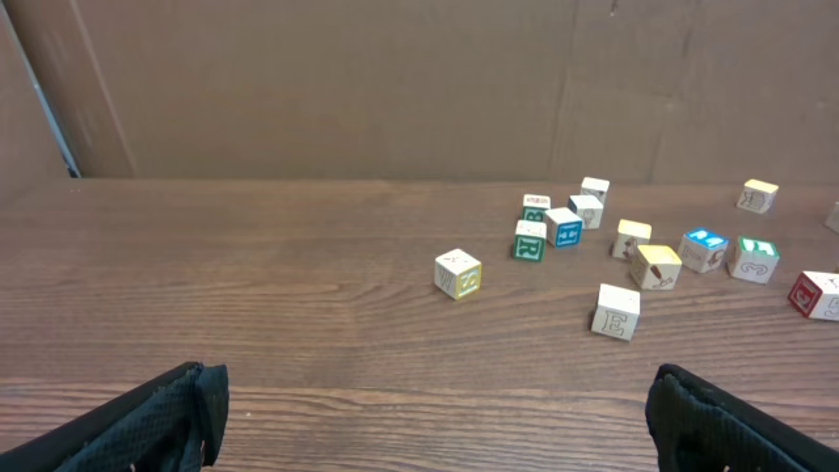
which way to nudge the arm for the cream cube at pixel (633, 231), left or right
right
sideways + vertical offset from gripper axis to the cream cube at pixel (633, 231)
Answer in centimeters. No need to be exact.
right by 22, down by 11
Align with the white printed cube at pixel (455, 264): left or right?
right
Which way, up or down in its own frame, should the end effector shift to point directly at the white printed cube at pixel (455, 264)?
down
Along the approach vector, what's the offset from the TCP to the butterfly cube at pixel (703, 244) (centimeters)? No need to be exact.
30
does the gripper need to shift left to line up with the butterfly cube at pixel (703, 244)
no
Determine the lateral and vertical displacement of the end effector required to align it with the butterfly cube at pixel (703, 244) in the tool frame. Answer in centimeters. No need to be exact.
right by 27, down by 11
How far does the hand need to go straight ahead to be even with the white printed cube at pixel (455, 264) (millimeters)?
263
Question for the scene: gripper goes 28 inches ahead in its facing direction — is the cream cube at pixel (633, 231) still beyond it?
no
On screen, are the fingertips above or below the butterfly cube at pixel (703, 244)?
below
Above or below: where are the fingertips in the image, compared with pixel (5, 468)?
above
